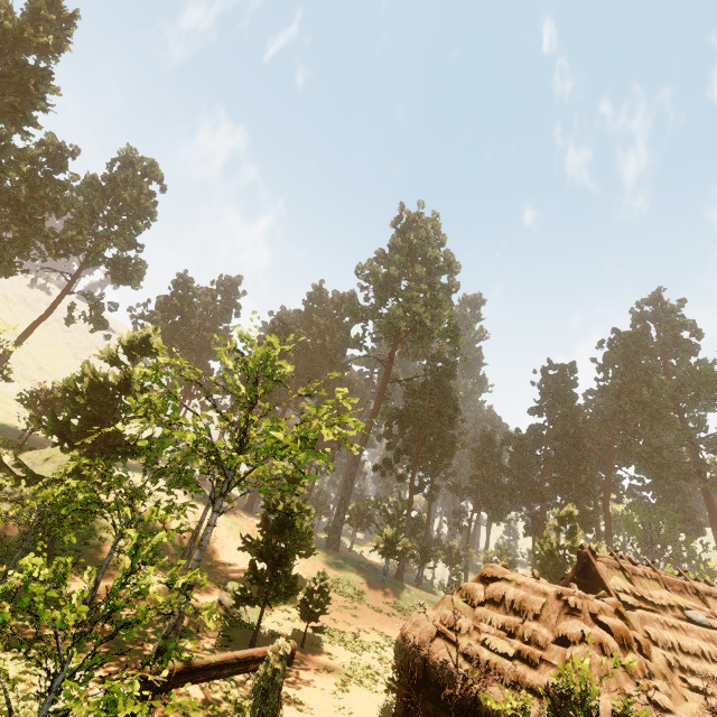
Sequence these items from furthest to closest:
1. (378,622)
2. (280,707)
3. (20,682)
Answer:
(378,622), (20,682), (280,707)

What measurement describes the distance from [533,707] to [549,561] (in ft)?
91.0

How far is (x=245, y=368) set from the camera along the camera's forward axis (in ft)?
58.7

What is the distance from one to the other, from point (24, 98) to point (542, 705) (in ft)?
149

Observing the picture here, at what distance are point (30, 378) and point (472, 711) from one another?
64.6 m

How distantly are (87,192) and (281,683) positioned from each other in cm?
4367

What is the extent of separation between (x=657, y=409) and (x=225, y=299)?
63.8 m

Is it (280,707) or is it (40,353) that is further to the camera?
(40,353)

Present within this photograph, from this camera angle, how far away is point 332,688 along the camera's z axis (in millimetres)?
15734

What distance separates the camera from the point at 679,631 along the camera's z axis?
553 inches

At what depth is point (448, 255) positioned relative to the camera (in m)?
54.7

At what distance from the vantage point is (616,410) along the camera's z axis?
55.1 metres

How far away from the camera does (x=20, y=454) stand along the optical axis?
2566cm

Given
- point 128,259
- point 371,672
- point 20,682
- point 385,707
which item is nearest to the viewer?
point 20,682

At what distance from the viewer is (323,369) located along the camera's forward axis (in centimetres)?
5309

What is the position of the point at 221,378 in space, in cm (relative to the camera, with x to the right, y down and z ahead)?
(-1640, 234, 4284)

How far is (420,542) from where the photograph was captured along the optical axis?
43469 millimetres

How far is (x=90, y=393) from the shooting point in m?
21.8

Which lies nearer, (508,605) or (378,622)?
(508,605)

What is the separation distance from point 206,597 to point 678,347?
76846mm

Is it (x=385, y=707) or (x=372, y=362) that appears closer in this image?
(x=385, y=707)

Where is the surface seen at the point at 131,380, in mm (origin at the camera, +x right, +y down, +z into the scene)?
(-13497, 1300, 21328)

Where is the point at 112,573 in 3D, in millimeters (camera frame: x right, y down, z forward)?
(-13847, 12081, 20188)
